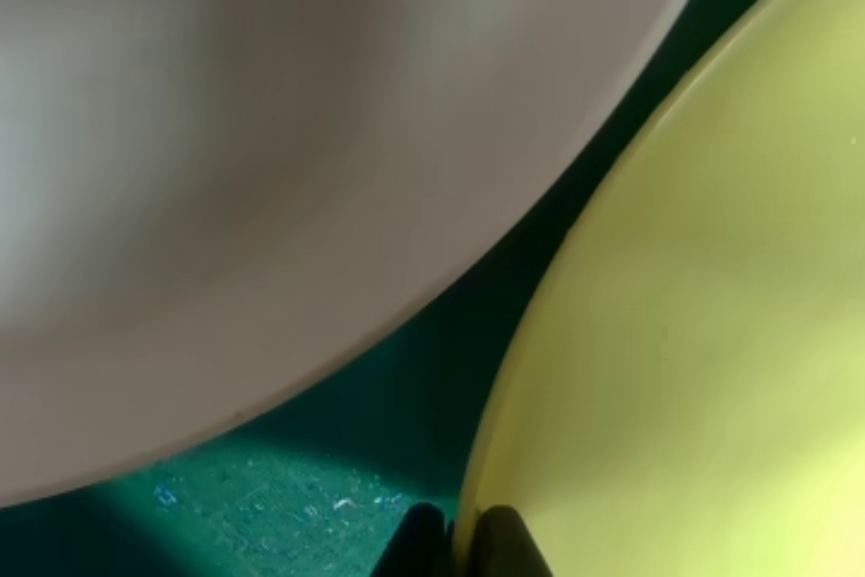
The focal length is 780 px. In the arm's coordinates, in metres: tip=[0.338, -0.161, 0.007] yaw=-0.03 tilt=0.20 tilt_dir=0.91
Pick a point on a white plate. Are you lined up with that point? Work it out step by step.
White plate: pixel (85, 195)
Spot straight below the gripper: (443, 497)
Error right in the image ≈ -0.039 m
Error up in the image ≈ 0.043 m
Image right, in the arm's axes = (cos(yaw), sin(yaw)) = (cos(-0.03), sin(-0.03)) = (1.000, -0.030)
Image up, in the arm's axes = (-sin(yaw), cos(yaw)) = (0.030, 1.000)
Move = error right × image right + error up × image up = -0.039 × (1.000, -0.030) + 0.043 × (0.030, 1.000) = (-0.038, 0.044) m
Goal = tip + move = (0.338, -0.161) + (-0.038, 0.044) = (0.300, -0.117) m
Distance to move = √((-0.038)² + 0.044²) = 0.058 m
Lined up (within 0.02 m)? 0.058 ≥ 0.02, so no
